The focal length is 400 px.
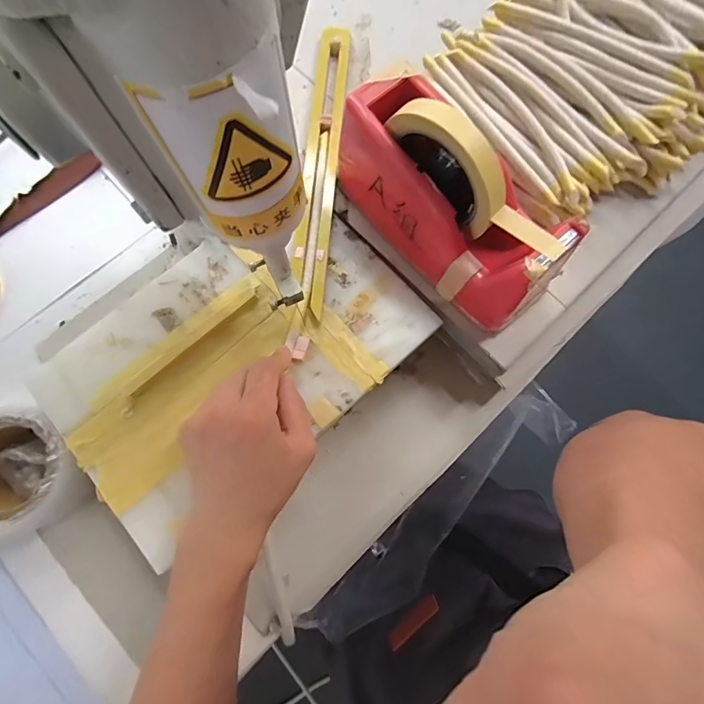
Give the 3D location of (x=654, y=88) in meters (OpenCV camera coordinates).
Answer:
(0.248, -0.216, 0.329)

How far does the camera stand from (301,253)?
35.1 centimetres

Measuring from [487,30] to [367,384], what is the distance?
1.109 feet

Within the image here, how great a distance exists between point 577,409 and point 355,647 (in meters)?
1.127

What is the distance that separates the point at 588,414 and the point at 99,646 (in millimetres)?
1377

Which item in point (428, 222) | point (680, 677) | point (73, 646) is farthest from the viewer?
point (73, 646)

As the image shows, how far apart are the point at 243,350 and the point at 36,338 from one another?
23.0 cm

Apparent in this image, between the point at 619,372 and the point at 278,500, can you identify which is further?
the point at 619,372

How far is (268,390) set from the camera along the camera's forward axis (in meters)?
0.274

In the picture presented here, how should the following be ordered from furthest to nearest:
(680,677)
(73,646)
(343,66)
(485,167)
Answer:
(343,66), (73,646), (485,167), (680,677)

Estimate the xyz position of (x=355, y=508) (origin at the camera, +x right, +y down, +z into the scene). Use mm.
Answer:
(4, 147, 377)

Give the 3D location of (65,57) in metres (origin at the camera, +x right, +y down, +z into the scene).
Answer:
(-0.079, -0.082, 0.111)

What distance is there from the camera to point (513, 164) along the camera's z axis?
34.5 cm

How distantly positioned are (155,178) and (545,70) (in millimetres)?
358

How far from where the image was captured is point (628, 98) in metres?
0.335

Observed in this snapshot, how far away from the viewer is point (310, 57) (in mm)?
407

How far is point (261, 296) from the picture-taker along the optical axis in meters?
0.352

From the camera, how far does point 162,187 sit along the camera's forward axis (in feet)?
0.546

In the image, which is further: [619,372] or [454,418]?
[619,372]

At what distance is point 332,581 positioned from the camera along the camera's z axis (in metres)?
0.361

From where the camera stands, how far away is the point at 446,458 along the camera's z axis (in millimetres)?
387

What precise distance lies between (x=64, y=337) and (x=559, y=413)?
0.503 m

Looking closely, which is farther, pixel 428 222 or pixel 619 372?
pixel 619 372
